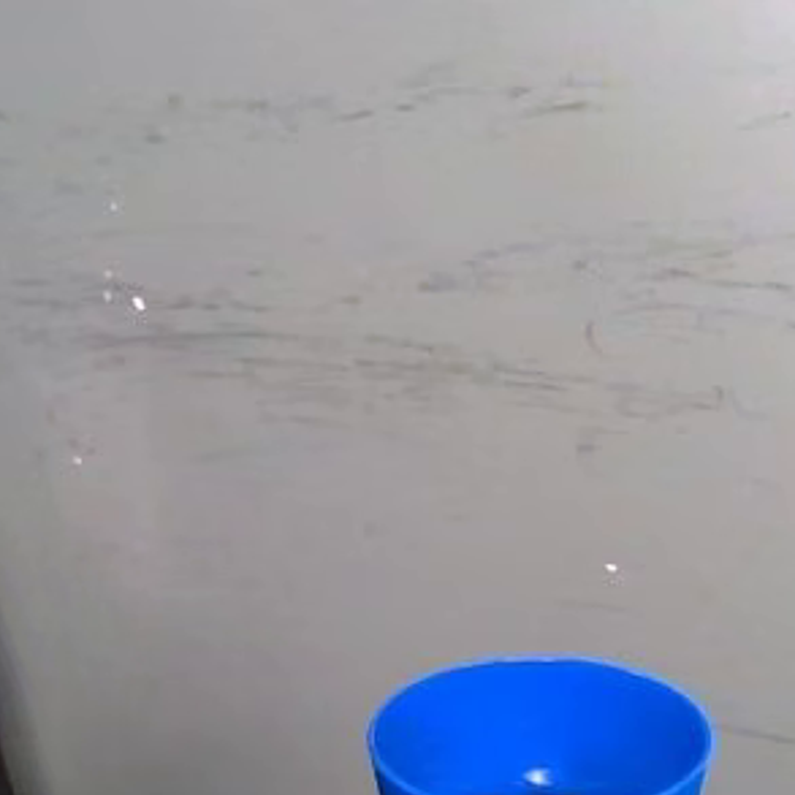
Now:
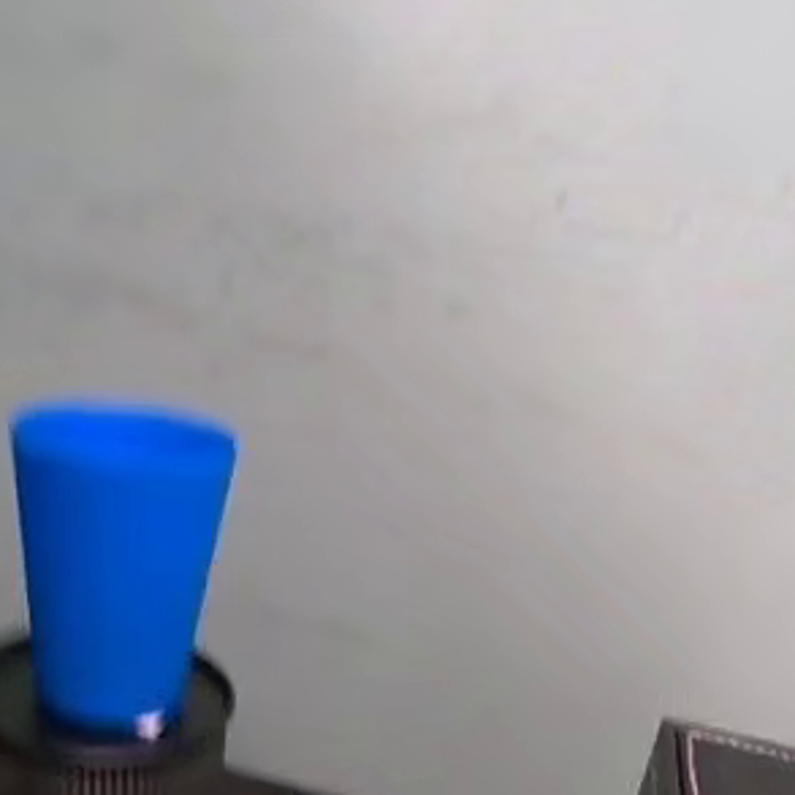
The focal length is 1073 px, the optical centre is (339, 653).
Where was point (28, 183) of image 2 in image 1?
[357, 266]
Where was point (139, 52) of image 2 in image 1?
[463, 93]
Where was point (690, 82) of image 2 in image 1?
out of view
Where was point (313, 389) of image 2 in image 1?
[717, 446]
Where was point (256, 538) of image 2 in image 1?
[660, 627]
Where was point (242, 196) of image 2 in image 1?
[605, 232]
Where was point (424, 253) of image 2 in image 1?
out of view
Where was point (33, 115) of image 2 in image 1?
[354, 192]
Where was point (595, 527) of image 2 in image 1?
out of view
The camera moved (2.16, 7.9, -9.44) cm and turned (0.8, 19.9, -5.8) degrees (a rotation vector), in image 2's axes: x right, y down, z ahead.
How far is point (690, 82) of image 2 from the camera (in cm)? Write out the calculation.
Same point in image 1: out of view, so can't triangulate
Depth ≈ 55.2 cm
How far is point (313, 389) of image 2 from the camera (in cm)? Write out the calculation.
Same point in image 1: (717, 446)
Lens distortion: small
Corrected for the turn = (717, 446) rotated by (-0.8, -19.9, 5.8) degrees = (347, 492)
Shift in y = 492 - 389 = 103 px
Pixels from centre = 492 - 653 = -161 px
Depth = (focal length * move down - pixels from centre * move ahead) / shift = (1073 * 7.9 - (-161) * (-9.44)) / 103 = (8476.7 - 1519.84) / 103 = 6956.86 / 103 = 67.5 cm
